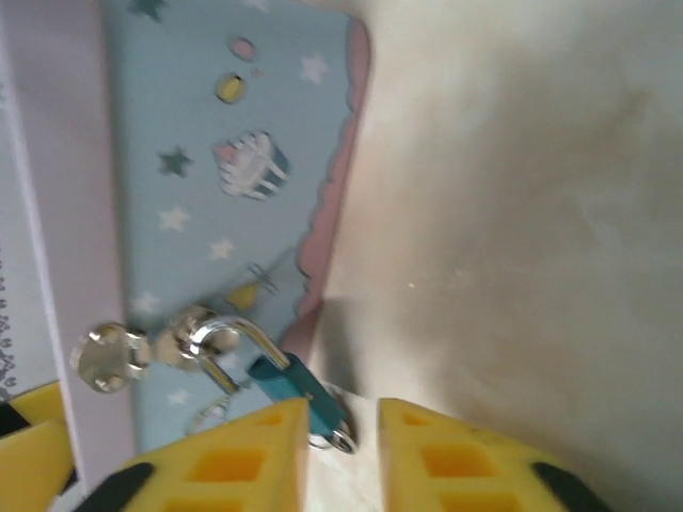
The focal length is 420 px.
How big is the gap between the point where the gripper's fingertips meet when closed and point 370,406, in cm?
3.2

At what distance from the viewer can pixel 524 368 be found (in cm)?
7.8

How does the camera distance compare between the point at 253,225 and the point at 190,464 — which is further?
the point at 253,225

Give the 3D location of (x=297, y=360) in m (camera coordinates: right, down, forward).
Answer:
(-0.014, 0.031, 0.129)

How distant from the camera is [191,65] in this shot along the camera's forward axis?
83 millimetres

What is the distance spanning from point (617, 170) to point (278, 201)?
0.246 ft

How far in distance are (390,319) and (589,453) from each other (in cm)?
5.3

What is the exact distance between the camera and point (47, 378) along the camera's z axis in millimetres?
647

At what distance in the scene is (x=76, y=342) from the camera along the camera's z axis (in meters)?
0.098

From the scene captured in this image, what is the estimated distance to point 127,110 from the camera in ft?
0.263

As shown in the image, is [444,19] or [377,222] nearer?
[444,19]

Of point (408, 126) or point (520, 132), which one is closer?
point (520, 132)

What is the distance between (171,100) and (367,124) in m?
0.049

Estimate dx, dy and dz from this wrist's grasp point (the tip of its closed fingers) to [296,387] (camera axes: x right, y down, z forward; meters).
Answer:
(-0.014, 0.002, 0.031)

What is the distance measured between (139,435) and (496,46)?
0.137 meters

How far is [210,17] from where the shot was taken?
8.1 cm

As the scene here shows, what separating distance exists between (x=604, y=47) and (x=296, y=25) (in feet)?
0.200

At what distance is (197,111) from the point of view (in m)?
0.088

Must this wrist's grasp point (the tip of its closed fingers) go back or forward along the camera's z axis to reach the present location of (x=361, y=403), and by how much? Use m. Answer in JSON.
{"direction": "forward", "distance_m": 0.034}

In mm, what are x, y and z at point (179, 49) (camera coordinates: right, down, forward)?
(-31, -41, 80)

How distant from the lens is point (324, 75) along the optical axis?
0.100m

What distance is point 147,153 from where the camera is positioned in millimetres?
86

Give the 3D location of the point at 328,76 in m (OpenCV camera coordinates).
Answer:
(-0.003, -0.044, 0.100)

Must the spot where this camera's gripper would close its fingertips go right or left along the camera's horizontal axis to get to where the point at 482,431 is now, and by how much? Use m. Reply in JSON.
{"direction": "right", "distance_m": 0.024}

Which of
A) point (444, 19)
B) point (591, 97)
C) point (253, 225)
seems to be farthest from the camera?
point (253, 225)

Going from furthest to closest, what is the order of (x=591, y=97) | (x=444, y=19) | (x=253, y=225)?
(x=253, y=225), (x=444, y=19), (x=591, y=97)

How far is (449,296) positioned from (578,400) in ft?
0.104
